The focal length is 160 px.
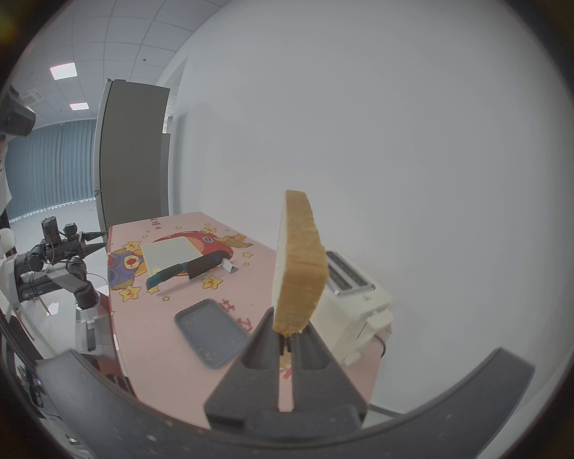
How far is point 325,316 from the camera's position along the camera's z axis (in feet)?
0.674

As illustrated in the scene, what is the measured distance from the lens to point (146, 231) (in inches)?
23.55

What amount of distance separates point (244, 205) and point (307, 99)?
50.4 cm

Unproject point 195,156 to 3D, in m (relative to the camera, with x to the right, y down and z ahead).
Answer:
(-0.623, -0.496, 0.906)

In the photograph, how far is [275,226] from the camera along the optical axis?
61.4 cm

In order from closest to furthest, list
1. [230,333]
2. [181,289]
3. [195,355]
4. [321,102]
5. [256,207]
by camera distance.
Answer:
[195,355] < [230,333] < [181,289] < [321,102] < [256,207]

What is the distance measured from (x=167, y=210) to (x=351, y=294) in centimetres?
187.1

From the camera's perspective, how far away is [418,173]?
315 mm

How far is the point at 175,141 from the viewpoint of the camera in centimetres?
109.3

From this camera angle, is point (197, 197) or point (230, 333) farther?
point (197, 197)

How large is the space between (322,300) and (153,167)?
1347 mm

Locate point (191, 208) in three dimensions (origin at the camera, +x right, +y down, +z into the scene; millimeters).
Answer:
(-707, -154, 1041)

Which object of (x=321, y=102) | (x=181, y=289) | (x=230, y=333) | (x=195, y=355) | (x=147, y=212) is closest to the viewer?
(x=195, y=355)

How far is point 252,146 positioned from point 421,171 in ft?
2.011

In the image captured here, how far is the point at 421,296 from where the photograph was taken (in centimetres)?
34.4

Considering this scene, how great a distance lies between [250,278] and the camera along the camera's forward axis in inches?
17.97

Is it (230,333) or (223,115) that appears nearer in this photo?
(230,333)

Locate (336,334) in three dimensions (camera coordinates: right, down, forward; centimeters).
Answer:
(7.0, 14.7, 18.6)

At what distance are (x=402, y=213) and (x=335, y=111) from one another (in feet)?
1.197

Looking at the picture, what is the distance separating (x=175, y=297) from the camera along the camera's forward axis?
321 millimetres

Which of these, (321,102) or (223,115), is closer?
(321,102)

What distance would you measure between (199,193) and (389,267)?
3.560 feet

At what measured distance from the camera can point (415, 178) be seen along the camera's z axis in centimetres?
32.3
